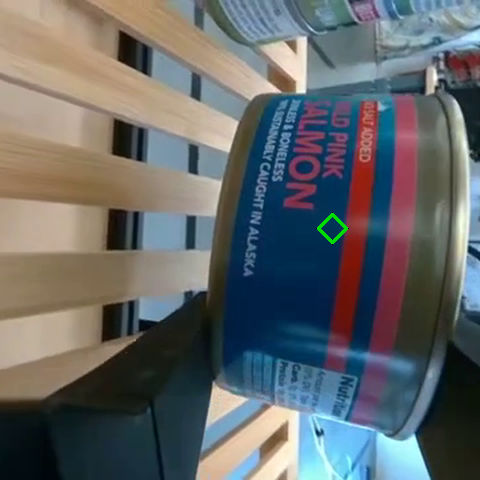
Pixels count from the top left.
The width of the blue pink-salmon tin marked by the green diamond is 5.0cm.
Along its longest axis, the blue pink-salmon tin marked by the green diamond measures 7.5cm.
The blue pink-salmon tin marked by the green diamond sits 8.6cm from the camera.
